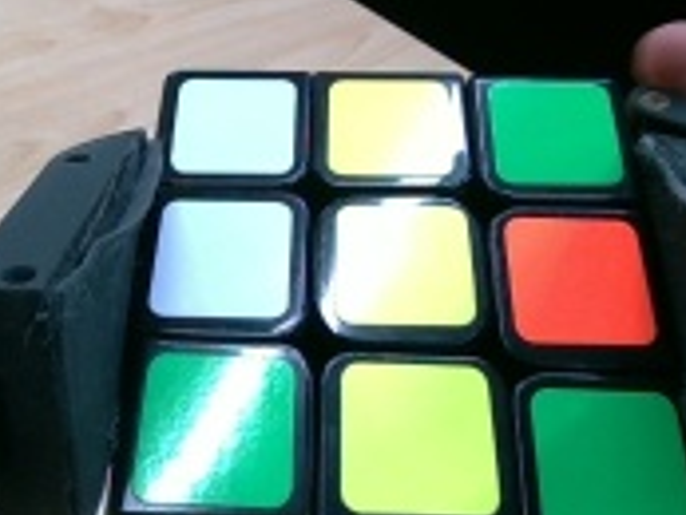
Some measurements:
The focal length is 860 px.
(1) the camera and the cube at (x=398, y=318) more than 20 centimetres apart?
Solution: no
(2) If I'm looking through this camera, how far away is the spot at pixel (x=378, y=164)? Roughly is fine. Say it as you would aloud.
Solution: ten centimetres
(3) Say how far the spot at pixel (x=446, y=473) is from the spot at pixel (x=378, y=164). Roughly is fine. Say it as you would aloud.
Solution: four centimetres
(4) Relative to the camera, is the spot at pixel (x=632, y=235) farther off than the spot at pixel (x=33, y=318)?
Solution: yes
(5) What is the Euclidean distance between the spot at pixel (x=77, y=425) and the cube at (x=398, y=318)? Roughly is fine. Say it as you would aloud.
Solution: three centimetres
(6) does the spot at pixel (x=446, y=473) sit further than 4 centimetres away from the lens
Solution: yes
